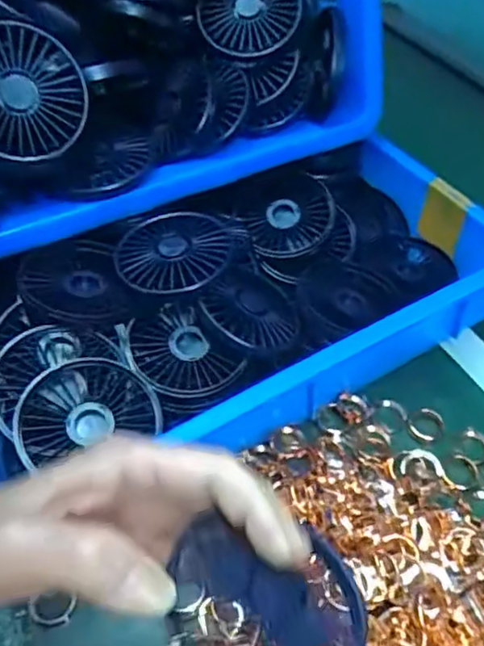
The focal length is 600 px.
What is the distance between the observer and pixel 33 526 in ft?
0.702

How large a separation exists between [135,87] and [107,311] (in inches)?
7.27

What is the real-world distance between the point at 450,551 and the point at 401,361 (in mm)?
166

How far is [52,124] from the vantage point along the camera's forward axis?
1.457 feet

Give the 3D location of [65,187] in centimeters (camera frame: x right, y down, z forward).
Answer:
(-12.9, -9.9, 46.5)

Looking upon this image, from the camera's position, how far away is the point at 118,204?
47.8 centimetres

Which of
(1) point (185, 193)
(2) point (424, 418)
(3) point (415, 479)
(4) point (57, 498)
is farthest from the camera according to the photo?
(1) point (185, 193)

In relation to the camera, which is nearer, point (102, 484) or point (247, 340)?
point (102, 484)

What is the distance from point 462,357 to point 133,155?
1.040ft

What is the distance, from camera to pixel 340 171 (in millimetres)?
567

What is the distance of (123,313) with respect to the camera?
17.32 inches

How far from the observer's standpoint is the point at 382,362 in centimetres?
46.3

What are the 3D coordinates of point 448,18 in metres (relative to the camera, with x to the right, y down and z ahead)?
(0.420, -0.617, 1.218)

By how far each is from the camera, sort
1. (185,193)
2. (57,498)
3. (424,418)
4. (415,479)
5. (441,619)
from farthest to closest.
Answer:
(185,193), (424,418), (415,479), (441,619), (57,498)

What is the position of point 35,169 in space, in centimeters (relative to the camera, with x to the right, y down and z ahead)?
(-14.5, -10.8, 45.0)

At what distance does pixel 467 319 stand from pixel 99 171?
315mm

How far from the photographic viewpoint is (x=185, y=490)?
0.800ft

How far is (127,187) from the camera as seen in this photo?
1.541ft

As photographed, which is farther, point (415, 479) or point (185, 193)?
point (185, 193)

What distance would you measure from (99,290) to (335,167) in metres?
0.252

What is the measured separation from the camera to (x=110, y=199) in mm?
470

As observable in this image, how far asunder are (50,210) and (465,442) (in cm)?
35.5
